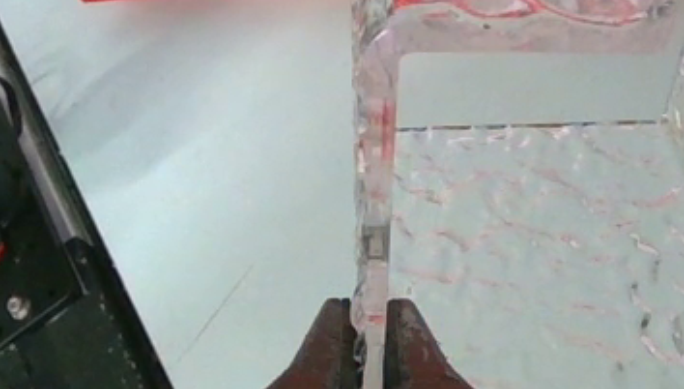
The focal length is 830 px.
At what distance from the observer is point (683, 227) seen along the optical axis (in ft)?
0.662

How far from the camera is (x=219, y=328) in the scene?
1.562 feet

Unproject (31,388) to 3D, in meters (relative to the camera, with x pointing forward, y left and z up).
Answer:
(0.495, 0.183, -0.115)

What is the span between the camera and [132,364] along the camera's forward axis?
0.480 meters

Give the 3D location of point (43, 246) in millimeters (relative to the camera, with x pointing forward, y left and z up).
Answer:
(533, 189, -33)

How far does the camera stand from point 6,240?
544 millimetres

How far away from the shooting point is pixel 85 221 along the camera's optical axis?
0.543 m

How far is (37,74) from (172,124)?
133mm

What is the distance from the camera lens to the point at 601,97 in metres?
0.459

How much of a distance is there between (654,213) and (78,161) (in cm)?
43.9

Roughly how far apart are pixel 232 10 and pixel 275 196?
0.152 m

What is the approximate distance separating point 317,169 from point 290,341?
0.106 m

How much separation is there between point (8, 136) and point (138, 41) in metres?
0.109

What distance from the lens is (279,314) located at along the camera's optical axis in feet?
1.532

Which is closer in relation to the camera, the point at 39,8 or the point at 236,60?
the point at 236,60

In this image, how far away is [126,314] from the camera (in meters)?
0.504

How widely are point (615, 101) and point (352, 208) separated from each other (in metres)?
0.159

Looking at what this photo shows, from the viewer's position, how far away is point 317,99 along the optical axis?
52.0 centimetres

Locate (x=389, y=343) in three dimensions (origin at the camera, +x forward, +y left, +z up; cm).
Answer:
(11.5, -0.7, -2.1)
